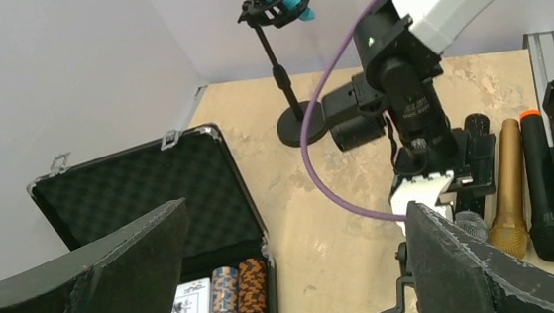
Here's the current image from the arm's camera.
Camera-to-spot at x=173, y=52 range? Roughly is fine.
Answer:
Approximately 99 centimeters
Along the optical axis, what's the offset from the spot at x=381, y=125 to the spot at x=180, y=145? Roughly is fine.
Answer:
Approximately 13 centimeters
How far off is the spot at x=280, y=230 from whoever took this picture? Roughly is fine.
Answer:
Approximately 71 centimeters
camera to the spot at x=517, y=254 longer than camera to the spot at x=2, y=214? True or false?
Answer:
False
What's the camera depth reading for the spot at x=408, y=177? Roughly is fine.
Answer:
Approximately 48 centimeters
